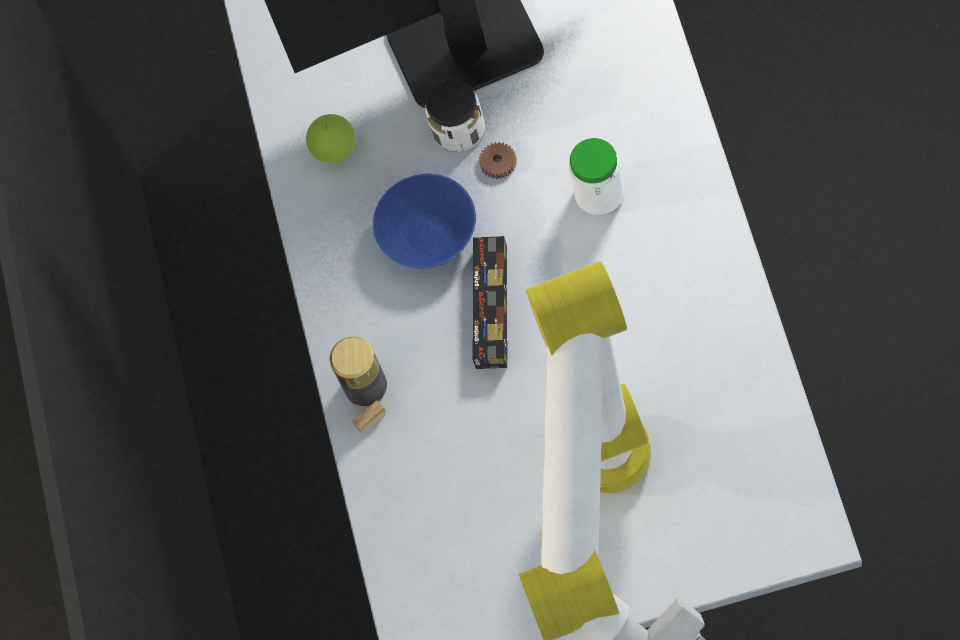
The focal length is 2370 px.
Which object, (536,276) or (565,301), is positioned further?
(536,276)

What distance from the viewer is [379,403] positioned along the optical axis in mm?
3528

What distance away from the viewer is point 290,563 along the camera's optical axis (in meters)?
4.420

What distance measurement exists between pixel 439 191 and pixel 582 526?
0.872 m

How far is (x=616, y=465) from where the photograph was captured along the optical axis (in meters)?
3.418

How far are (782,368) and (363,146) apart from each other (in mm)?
755

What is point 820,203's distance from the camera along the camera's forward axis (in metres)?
4.566

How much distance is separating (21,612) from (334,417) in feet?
3.858

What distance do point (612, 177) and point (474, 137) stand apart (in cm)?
25.8

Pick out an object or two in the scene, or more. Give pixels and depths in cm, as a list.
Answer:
- can (358, 371): 344.5 cm
- box (489, 302): 355.1 cm

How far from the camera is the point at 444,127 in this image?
11.911ft

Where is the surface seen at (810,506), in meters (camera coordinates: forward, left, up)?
(3.403, -0.475, -0.268)

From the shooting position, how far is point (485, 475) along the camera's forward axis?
348.6 cm

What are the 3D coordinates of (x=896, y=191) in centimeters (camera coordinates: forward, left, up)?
(455.5, -80.1, 24.7)

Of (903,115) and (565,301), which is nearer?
(565,301)

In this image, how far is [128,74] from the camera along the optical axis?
488.2cm

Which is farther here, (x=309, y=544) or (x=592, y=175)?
(x=309, y=544)

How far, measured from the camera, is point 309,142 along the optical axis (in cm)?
368.0
